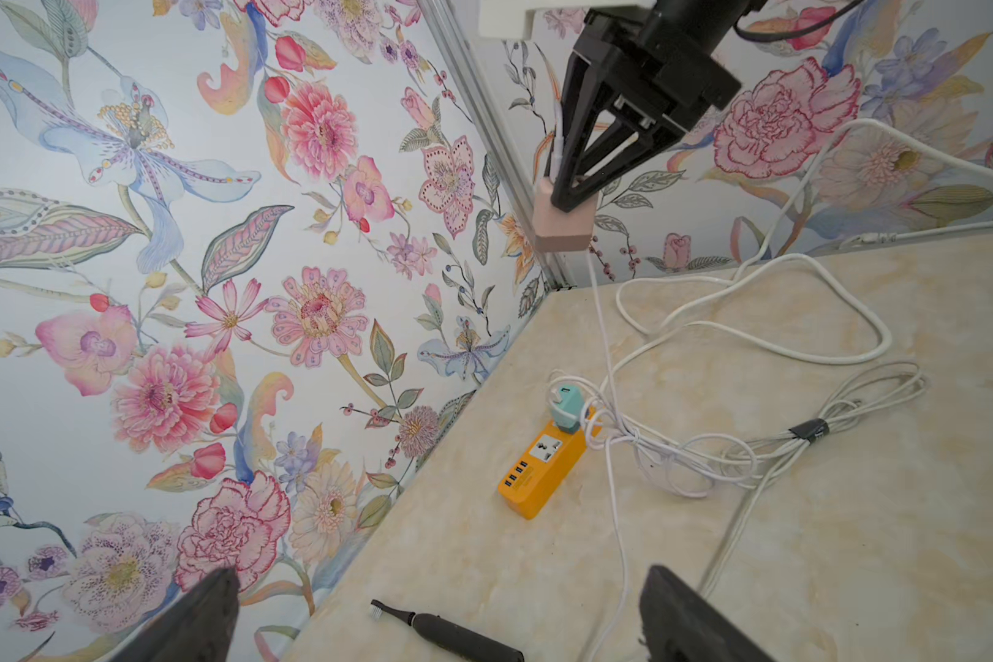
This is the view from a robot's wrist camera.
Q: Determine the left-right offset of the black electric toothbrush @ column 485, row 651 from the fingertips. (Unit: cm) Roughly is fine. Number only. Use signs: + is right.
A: 4
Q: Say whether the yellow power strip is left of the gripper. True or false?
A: False.
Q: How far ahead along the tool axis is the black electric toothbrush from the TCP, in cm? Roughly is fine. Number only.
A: 17
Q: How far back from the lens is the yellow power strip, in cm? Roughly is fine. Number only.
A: 50
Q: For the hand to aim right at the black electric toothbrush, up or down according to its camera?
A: down
